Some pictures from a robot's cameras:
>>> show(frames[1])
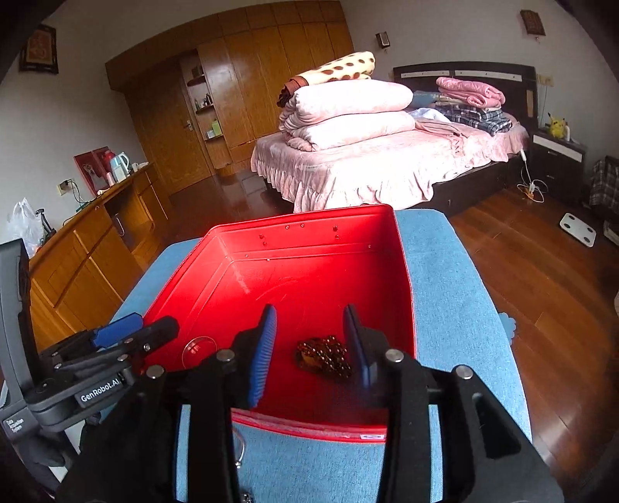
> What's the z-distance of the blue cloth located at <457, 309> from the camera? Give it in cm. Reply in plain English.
20.5 cm from the camera.
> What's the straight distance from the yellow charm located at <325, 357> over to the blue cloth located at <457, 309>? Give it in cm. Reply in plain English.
About 14.3 cm apart.
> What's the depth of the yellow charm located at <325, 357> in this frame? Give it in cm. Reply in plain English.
About 17.7 cm from the camera.
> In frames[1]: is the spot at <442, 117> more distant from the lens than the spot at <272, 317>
yes
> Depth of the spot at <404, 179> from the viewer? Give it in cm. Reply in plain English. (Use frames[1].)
That's 91.9 cm.
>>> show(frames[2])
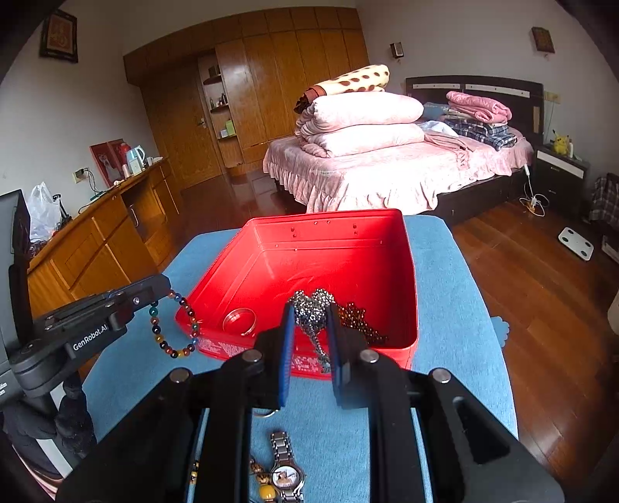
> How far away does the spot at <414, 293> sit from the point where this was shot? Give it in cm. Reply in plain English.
The camera is 20.6 cm from the spot at <414, 293>.
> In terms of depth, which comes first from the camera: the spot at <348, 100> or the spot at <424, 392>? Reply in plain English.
The spot at <424, 392> is closer to the camera.
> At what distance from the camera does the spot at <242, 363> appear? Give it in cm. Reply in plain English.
About 7.1 cm from the camera.
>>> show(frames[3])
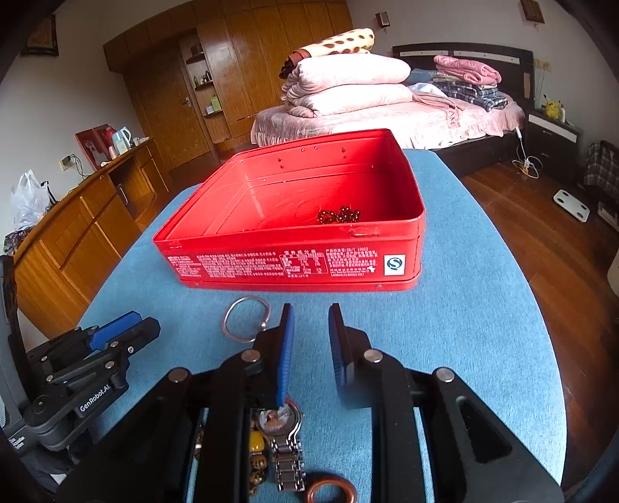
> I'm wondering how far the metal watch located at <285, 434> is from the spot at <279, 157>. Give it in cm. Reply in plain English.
The distance is about 35.9 cm.
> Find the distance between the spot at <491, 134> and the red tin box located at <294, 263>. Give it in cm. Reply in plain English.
Roughly 172.2 cm in a straight line.
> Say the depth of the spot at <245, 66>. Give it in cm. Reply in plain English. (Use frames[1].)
Somewhere near 243.5 cm.
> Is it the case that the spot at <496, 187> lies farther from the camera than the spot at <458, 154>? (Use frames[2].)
yes
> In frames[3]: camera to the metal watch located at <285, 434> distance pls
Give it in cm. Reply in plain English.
Close to 11.3 cm.
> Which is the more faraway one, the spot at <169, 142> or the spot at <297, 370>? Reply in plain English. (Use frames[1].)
The spot at <169, 142> sits farther back.
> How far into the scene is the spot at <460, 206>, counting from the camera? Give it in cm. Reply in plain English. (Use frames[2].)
Approximately 115.9 cm.
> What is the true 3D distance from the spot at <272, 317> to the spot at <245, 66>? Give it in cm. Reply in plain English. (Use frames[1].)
~360.1 cm
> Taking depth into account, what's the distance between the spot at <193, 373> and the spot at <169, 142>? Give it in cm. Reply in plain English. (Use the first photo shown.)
approx 410.2 cm
